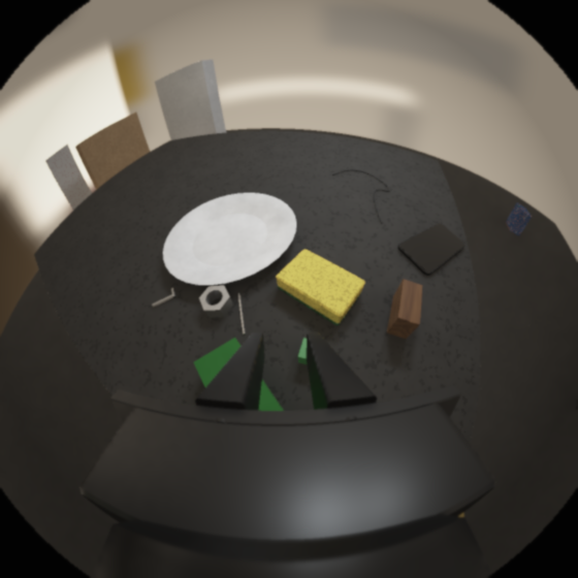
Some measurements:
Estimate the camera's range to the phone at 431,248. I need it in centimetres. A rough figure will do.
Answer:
About 33 cm.
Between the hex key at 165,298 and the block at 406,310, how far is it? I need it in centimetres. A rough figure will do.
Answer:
About 33 cm.
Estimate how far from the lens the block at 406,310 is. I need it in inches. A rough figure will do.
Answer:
About 9 in.
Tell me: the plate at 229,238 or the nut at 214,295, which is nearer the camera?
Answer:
The nut.
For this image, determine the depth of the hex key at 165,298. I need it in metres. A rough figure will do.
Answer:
About 0.30 m.
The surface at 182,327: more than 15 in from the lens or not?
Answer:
No.
